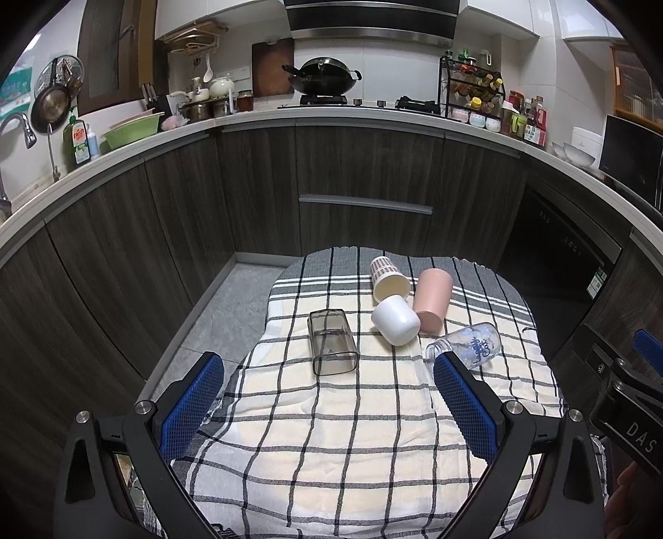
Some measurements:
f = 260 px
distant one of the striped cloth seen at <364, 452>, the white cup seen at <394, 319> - The white cup.
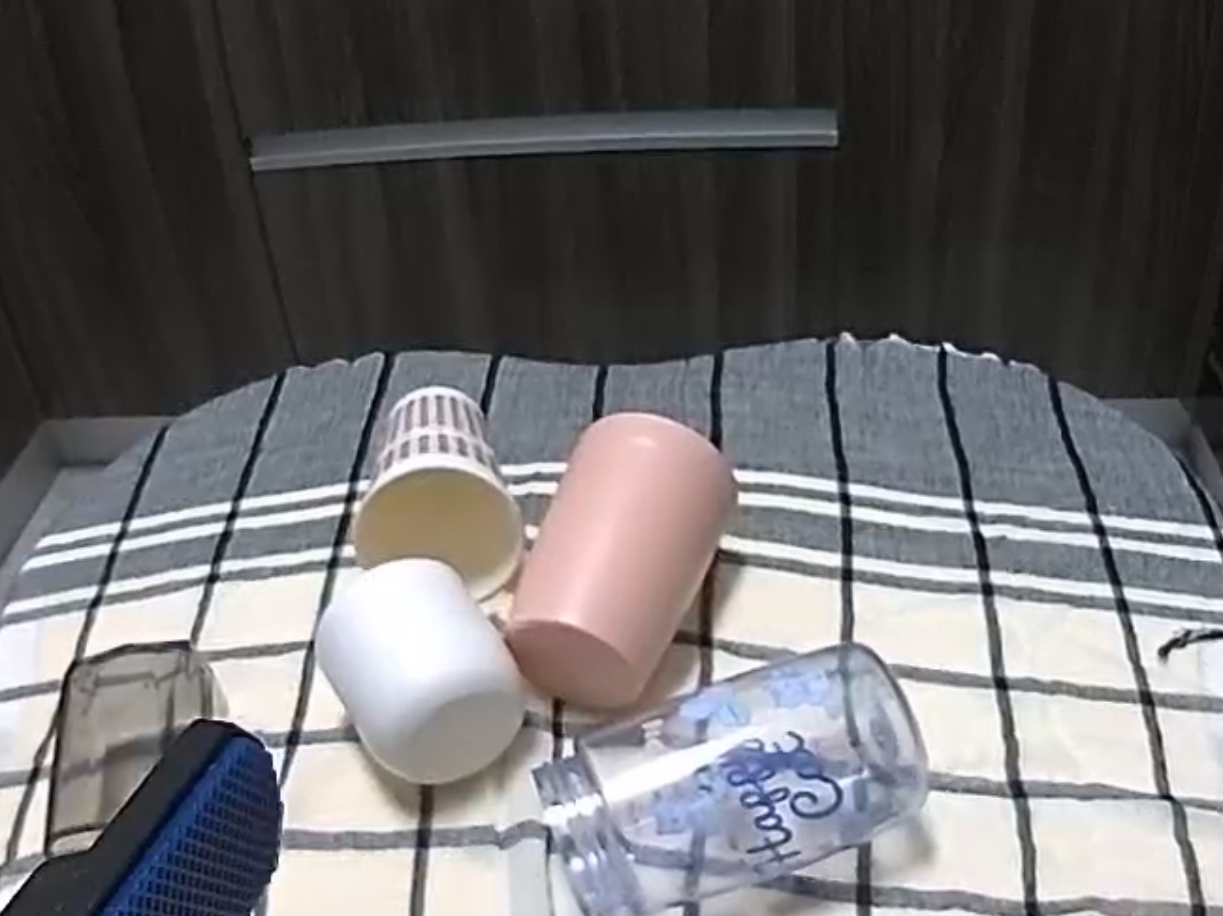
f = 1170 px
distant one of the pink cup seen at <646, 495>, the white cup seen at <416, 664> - The pink cup.
